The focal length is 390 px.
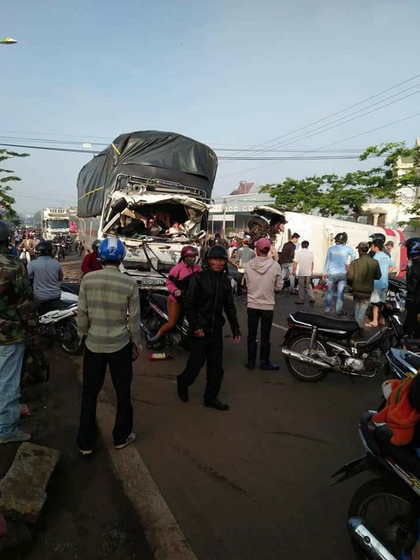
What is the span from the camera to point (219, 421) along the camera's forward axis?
3.96 m

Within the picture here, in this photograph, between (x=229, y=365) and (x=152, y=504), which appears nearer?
(x=152, y=504)

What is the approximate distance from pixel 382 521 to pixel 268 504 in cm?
79

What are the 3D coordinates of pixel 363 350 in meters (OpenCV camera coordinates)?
(1.88, 0.86, 4.76)

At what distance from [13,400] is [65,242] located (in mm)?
29863

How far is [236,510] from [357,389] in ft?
9.23

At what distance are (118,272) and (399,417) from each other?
7.23ft

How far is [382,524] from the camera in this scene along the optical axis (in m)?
2.27

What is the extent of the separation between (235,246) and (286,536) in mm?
17700

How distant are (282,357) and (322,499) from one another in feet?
10.9

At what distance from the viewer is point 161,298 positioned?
6.26 m

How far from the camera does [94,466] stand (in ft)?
10.3

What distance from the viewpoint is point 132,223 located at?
9805 millimetres

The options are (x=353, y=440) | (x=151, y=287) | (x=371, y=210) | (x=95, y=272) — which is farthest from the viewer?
(x=371, y=210)

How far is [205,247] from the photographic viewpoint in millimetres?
10414

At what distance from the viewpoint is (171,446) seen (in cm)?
348

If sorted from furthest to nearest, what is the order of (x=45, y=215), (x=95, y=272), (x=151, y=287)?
(x=45, y=215), (x=151, y=287), (x=95, y=272)

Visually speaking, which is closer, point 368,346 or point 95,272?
point 95,272

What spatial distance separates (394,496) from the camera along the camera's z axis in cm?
216

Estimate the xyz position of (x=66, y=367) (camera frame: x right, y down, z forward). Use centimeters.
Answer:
(-198, 121, 537)

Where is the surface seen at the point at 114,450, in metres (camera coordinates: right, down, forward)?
(-0.83, 1.48, 3.37)

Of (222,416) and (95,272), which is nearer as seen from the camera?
(95,272)

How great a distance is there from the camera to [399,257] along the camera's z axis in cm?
1852
